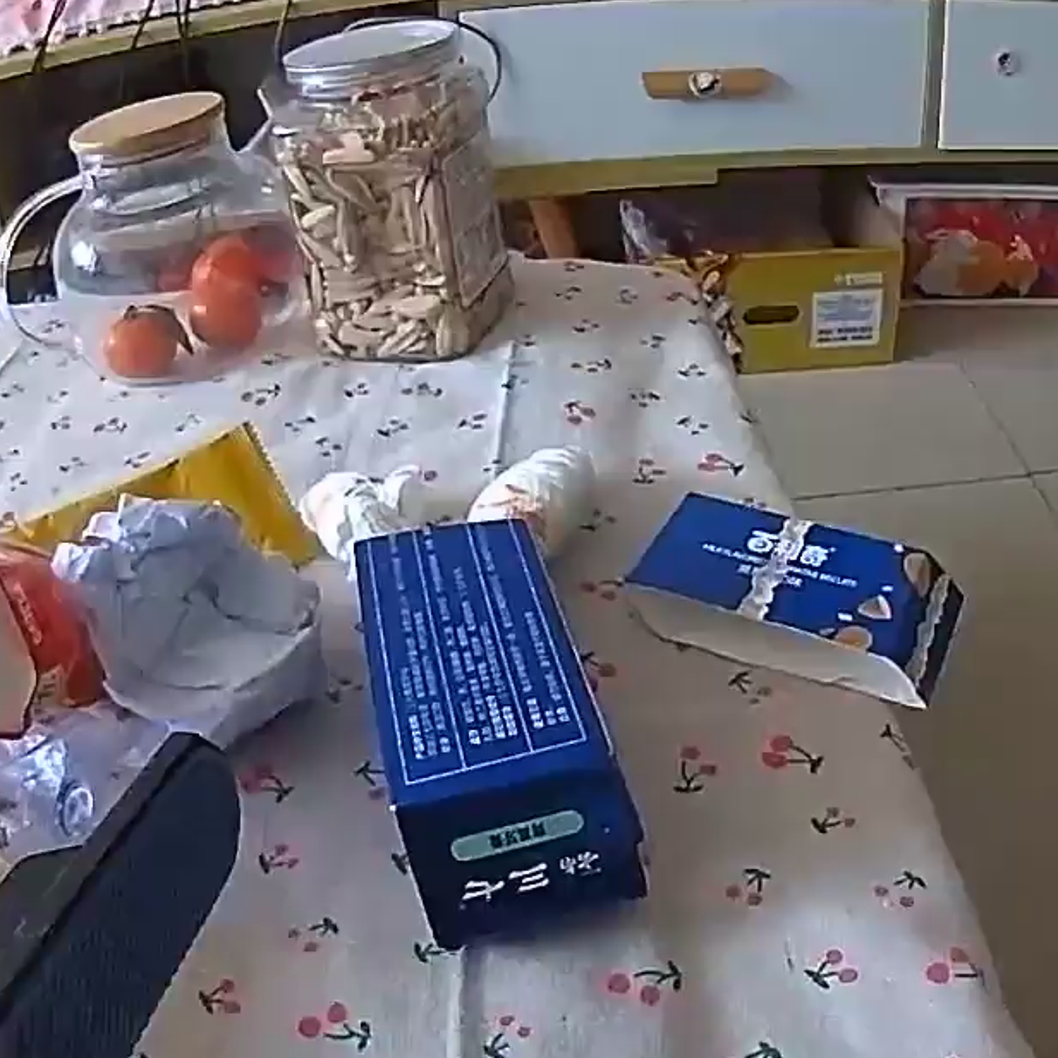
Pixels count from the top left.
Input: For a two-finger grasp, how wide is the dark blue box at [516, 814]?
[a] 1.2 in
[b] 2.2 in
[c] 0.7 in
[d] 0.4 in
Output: [b]
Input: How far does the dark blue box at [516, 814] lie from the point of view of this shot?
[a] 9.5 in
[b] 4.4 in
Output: [a]
